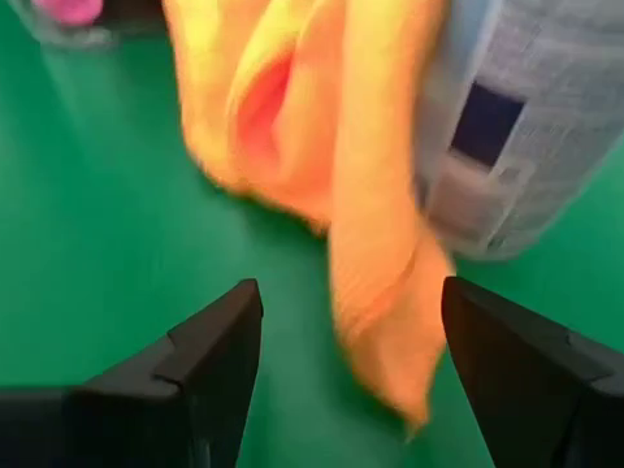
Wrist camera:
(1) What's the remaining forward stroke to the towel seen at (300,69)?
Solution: 61 millimeters along the approach axis.
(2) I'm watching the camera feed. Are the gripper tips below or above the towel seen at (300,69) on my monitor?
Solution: In the shot, the gripper tips are below the towel seen at (300,69).
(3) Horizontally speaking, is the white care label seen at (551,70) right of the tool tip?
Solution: yes
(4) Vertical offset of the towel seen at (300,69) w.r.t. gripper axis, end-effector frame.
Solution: Moving 58 millimeters up aligns it.
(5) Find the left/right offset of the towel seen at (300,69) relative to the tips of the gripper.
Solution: For the towel seen at (300,69): 14 millimeters to the left.
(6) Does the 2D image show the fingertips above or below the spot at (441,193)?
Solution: In the 2D image, the fingertips are below the spot at (441,193).
